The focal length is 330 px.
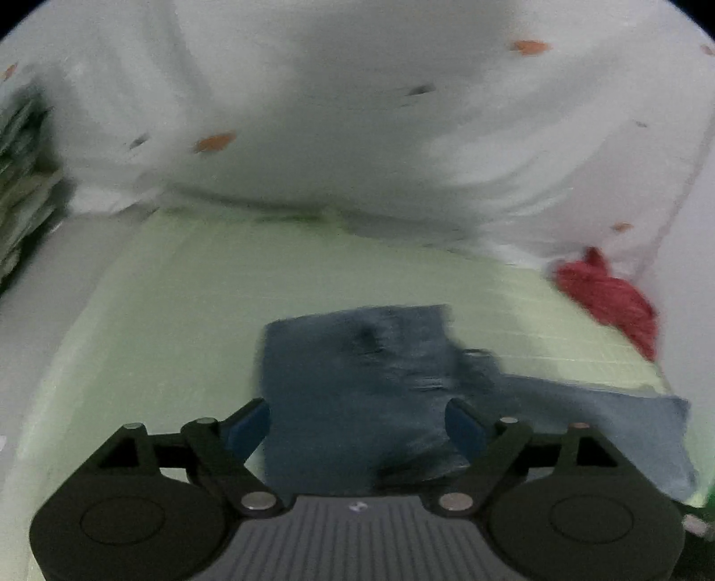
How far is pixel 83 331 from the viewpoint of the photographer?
0.908 ft

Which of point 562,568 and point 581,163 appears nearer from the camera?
point 562,568

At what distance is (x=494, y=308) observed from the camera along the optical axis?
19.42 inches

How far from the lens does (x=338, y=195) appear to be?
48.9 centimetres

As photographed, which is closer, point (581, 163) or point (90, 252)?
point (90, 252)

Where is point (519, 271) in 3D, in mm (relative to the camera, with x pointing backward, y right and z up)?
(-607, 319, 101)

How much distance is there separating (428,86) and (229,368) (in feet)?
1.36

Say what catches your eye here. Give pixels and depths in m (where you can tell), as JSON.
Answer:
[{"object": "green mat", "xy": [179, 291], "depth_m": 0.356}, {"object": "white sheet", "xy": [358, 112], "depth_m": 0.372}, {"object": "jeans", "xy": [366, 384]}]

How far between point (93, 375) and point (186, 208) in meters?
0.32

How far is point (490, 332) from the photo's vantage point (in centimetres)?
44.8

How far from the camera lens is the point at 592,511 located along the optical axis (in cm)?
4.6

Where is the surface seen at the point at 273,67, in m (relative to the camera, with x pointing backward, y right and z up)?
(-0.305, -0.106, 0.307)

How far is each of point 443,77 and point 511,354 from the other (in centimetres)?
38.4

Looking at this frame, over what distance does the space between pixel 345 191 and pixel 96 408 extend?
438mm

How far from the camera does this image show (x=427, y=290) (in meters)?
0.48

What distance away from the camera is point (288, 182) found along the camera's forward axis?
459mm

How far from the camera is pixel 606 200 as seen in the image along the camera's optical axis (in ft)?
1.71

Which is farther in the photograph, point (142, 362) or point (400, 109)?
point (400, 109)
